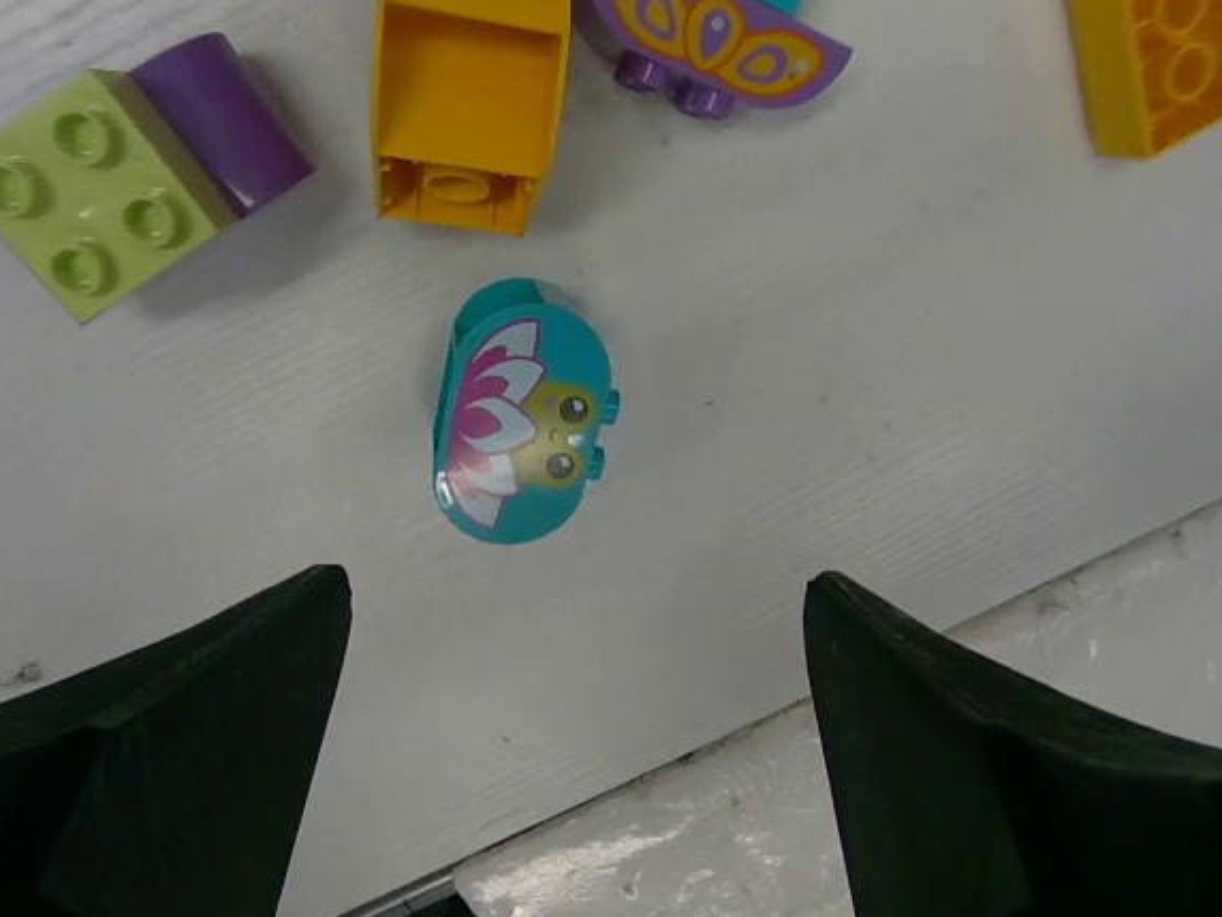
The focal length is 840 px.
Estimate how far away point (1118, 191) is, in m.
0.24
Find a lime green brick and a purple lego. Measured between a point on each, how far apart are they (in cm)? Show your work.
Lime green brick: pixel (84, 184), depth: about 14.2 cm
Purple lego: pixel (197, 84), depth: about 15.9 cm
Offset in the image plane: about 2.8 cm
Depth offset = 15.9 - 14.2 = 1.7 cm
Total distance = sqrt(offset in the image plane^2 + depth offset^2) = sqrt(2.8^2 + 1.7^2) = 3.3 cm
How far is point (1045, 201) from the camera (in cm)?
23.7
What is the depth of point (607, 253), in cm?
22.0
